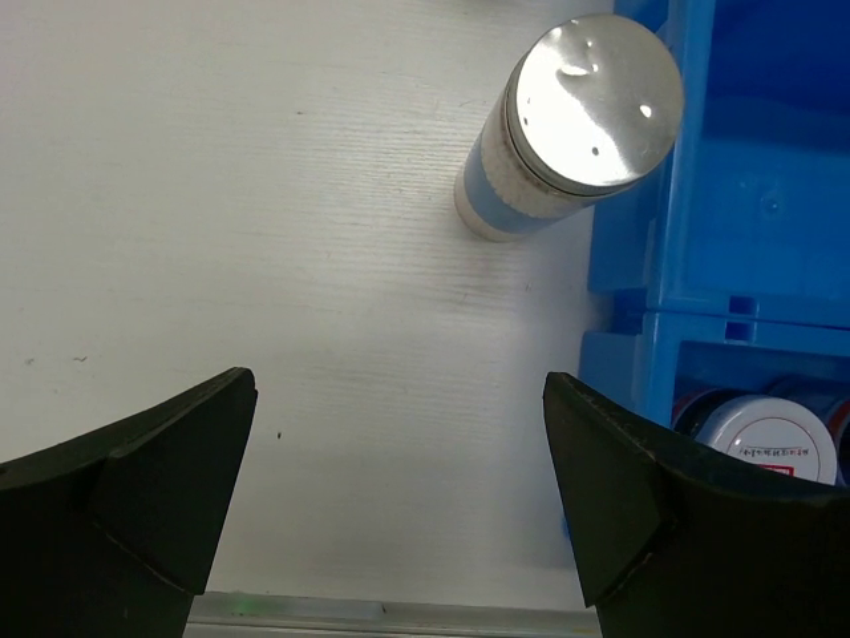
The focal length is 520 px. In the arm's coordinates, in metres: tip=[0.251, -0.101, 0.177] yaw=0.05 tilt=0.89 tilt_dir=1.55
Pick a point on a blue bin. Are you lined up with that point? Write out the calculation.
Blue bin: at (736, 231)
Spot straight below the gripper: (384, 353)
Offset right in the picture ≈ 0.220 m
Offset up in the picture ≈ 0.075 m
Picture right, in the arm's axes = (cos(yaw), sin(yaw)) = (cos(0.05), sin(0.05)) = (0.999, 0.050)
Picture up, in the arm's axes = (-sin(yaw), cos(yaw)) = (-0.050, 0.999)
Move = offset right * picture right + offset up * picture up = 0.220 * (0.999, 0.050) + 0.075 * (-0.050, 0.999) = (0.216, 0.086) m
Goal = tip + move = (0.251, -0.101) + (0.216, 0.086) = (0.467, -0.015) m
Length of the move = sqrt(0.216^2 + 0.086^2) = 0.232 m
Lined up (within 0.02 m)? 0.232 >= 0.02, so no
